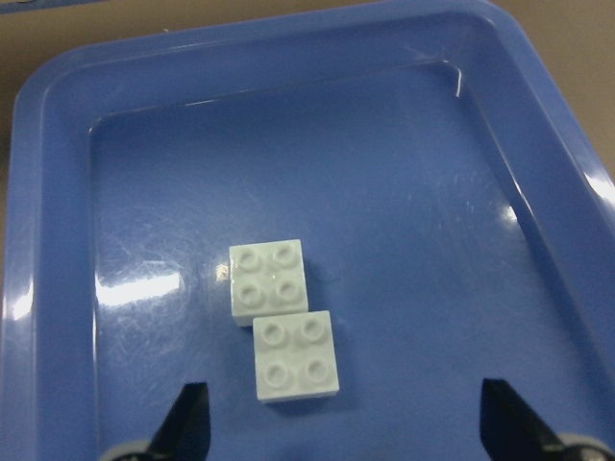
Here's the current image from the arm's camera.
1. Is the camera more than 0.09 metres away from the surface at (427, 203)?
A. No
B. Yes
B
